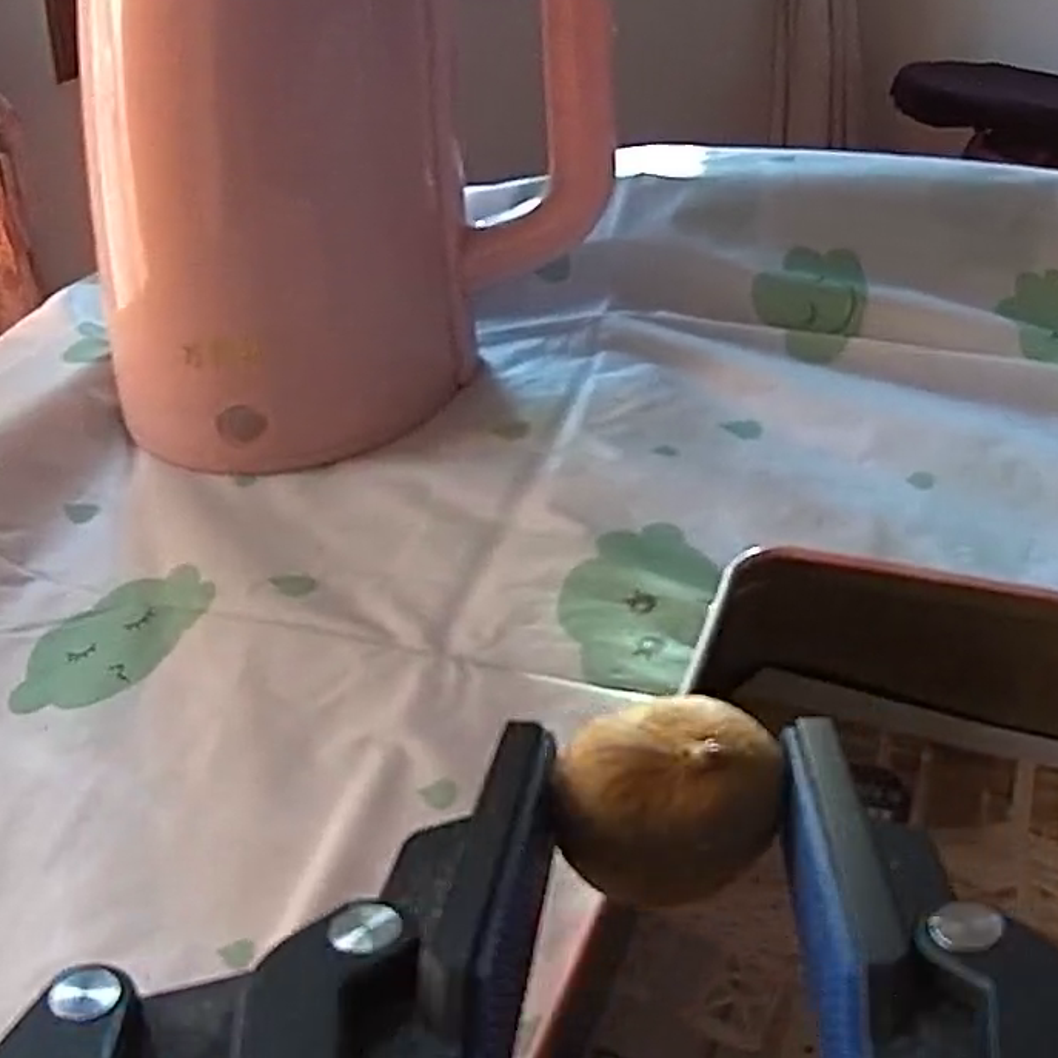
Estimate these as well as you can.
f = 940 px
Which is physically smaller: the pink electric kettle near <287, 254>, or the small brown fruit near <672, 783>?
The small brown fruit.
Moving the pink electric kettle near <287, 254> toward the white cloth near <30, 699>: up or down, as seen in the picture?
Down.
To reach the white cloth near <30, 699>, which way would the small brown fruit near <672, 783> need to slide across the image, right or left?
Left.
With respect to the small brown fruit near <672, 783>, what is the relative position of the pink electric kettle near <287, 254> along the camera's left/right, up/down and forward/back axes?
11.9cm to the left; 11.1cm up; 16.6cm forward.
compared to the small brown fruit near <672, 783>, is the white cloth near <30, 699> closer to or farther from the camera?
Farther.
